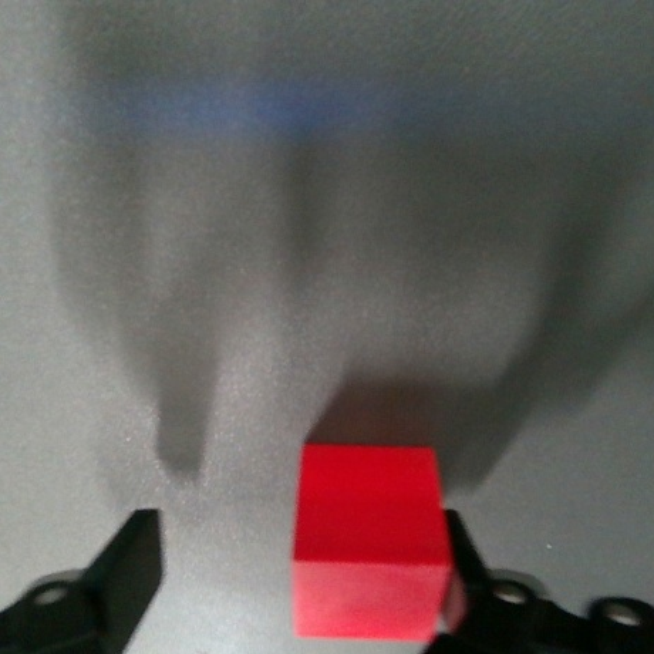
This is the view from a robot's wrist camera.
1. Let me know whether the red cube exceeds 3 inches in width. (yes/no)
no
